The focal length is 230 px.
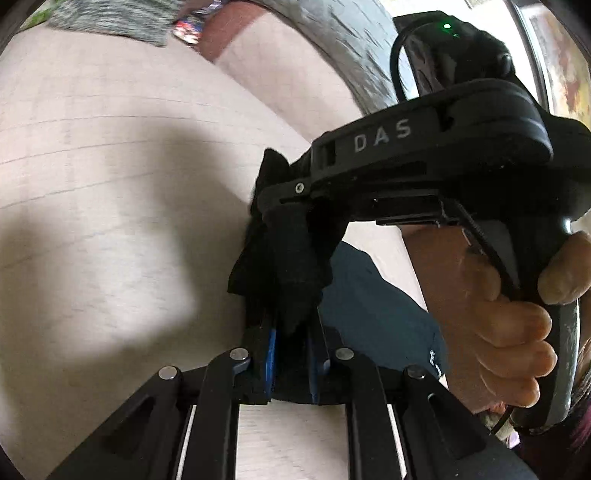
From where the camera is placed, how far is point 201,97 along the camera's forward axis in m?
0.255

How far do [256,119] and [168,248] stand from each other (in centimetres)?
29.5

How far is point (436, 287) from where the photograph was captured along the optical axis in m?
0.695

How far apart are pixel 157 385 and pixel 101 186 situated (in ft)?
0.412

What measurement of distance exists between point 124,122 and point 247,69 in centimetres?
38.8

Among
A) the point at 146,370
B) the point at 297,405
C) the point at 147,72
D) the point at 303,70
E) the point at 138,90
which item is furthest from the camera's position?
the point at 303,70

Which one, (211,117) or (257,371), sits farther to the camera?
(211,117)

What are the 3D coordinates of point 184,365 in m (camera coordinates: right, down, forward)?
(-0.060, 0.068, 0.103)

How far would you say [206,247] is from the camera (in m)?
0.159

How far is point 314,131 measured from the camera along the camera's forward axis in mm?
539

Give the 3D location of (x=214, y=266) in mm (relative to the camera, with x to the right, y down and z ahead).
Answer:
(-57, 18, 156)

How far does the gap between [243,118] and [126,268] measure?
28.9 cm

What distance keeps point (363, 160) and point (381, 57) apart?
0.566 m

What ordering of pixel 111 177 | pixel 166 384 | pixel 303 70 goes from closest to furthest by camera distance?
pixel 166 384
pixel 111 177
pixel 303 70

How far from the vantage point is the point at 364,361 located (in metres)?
0.071

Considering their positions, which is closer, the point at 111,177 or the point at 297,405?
the point at 111,177

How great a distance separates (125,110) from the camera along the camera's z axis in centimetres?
14.5

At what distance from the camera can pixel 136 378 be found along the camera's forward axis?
0.078m

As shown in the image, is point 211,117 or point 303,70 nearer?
point 211,117

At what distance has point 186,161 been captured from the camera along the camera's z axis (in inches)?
7.15

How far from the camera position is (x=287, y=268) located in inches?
3.90

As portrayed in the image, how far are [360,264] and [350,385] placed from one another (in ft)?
0.884

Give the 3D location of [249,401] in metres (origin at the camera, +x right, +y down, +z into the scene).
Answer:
(-0.015, 0.054, 0.063)
